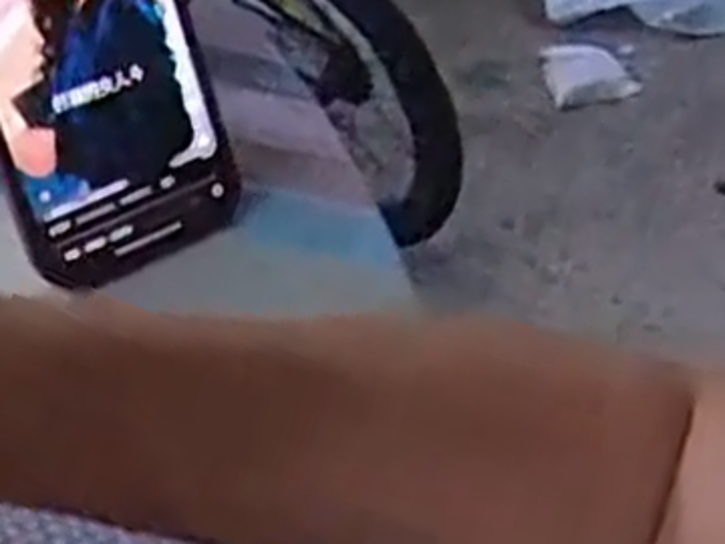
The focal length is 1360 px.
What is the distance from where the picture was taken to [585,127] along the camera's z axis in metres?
1.884

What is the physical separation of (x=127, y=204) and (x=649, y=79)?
1.578 meters

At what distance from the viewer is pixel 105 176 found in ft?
1.463

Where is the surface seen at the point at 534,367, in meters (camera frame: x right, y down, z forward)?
(0.043, 0.024, 0.336)

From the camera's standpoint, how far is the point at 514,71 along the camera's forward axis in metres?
1.927

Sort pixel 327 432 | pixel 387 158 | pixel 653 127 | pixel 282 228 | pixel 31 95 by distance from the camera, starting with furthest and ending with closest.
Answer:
pixel 653 127, pixel 387 158, pixel 282 228, pixel 31 95, pixel 327 432

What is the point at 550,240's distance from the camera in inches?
62.48

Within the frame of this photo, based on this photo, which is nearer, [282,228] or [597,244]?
[282,228]

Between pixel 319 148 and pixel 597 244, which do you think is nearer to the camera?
pixel 319 148

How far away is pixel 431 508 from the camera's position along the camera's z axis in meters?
0.323

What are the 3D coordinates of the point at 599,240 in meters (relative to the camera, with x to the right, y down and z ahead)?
(0.283, -0.037, 1.620)

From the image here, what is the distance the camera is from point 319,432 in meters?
0.308

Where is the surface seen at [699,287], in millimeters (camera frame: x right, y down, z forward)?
(400, 18, 1604)

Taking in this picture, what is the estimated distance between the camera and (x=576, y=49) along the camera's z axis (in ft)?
6.380

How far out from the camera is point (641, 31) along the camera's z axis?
6.526 ft

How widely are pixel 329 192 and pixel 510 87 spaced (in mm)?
1456

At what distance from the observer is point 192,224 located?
0.460 meters

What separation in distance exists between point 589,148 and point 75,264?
1478 mm

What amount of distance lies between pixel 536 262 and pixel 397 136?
21.9cm

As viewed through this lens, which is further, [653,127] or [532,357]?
[653,127]

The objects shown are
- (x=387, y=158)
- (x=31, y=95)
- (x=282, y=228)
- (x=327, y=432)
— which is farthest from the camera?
(x=387, y=158)

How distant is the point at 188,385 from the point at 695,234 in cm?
149.3

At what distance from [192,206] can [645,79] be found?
1.558 metres
